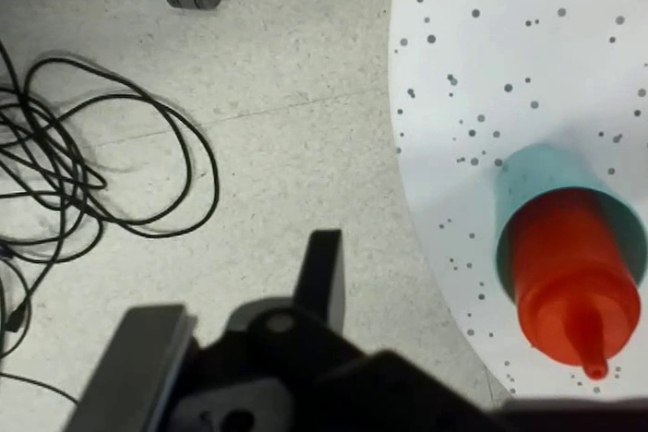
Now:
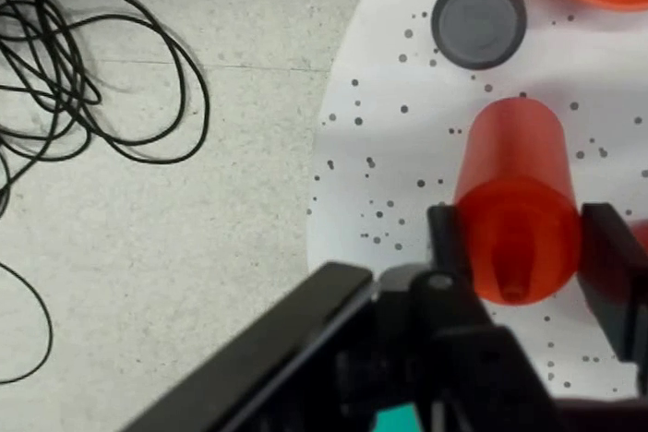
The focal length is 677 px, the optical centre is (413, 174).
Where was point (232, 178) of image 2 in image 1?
[253, 231]
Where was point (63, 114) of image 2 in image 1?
[70, 209]
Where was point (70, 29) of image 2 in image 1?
[61, 121]
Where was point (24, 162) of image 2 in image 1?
[39, 268]
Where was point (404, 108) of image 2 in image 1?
[476, 12]
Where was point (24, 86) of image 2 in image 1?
[25, 190]
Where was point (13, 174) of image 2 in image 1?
[31, 285]
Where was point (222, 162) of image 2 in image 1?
[241, 217]
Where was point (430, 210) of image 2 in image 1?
moved
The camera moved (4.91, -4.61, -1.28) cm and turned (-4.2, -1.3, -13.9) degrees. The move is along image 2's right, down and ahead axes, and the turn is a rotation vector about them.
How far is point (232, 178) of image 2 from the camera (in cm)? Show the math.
Match in image 1: (253, 231)
Lens distortion: small
With the camera's turn undone = (253, 231) rotated by (4.2, 1.3, 13.9) degrees = (266, 144)
Parallax in x = 266 − 232 = 34 px
Pixels from centre = 266 − 413 = -147 px
Depth = (focal length × move right − pixels from centre × move ahead) / parallax = (677 × 4.91 − (-147) × (-1.28)) / 34 = (3324.07 − 188.16) / 34 = 3135.91 / 34 = 92.2 cm
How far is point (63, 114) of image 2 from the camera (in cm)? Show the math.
Match in image 1: (70, 209)
Lens distortion: small
With the camera's turn undone = (70, 209) rotated by (4.2, 1.3, 13.9) degrees = (95, 79)
Parallax in y = 79 − 114 = -35 px
Pixels from centre = 79 − 174 = -95 px
Depth = (focal length × move down − pixels from centre × move ahead) / parallax = (677 × (-4.61) − (-95) × (-1.28)) / (-35) = (-3120.97 − 121.6) / (-35) = -3242.57 / (-35) = 92.6 cm
